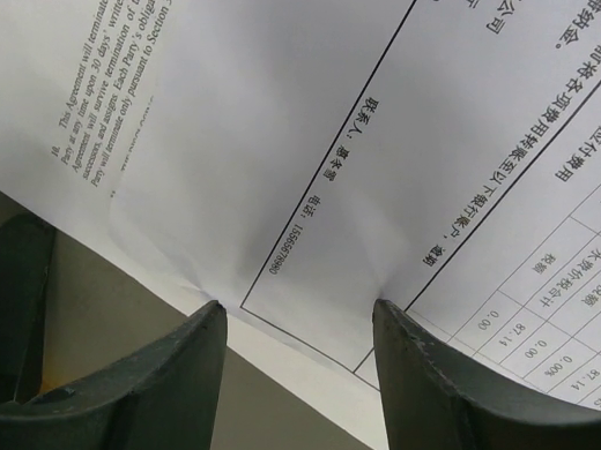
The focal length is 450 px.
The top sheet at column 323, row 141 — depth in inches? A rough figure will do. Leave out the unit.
5
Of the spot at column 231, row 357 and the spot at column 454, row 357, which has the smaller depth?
spot at column 454, row 357
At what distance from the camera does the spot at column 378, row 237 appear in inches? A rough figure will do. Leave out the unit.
6
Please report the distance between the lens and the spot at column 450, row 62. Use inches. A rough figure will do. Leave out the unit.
5
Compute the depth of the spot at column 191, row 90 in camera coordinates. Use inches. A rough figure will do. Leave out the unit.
5
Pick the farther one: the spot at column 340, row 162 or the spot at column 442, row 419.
spot at column 340, row 162
